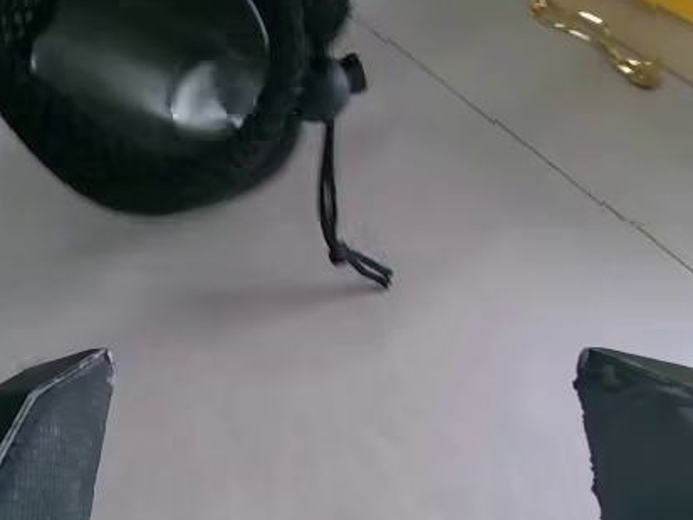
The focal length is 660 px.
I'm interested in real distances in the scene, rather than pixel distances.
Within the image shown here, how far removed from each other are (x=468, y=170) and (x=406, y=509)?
0.142 meters

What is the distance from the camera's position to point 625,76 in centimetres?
32.9

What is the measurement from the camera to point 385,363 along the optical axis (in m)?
0.198

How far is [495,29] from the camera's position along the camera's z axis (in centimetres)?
33.9

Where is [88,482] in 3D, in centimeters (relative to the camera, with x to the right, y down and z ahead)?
(-3.5, 3.0, 8.5)

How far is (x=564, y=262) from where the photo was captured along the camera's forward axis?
241 millimetres

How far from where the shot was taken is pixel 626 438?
0.088 meters

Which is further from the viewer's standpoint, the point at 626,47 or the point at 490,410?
the point at 626,47

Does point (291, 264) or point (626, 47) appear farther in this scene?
point (626, 47)

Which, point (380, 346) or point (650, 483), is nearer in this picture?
point (650, 483)

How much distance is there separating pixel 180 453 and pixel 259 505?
2.5 cm

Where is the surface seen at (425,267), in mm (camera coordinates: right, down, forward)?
(26, 3, 226)

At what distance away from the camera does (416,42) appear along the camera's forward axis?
1.050ft

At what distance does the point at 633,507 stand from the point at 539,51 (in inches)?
11.22

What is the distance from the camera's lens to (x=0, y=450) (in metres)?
0.063

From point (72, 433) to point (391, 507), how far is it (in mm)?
107

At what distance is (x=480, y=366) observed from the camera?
20.3 cm
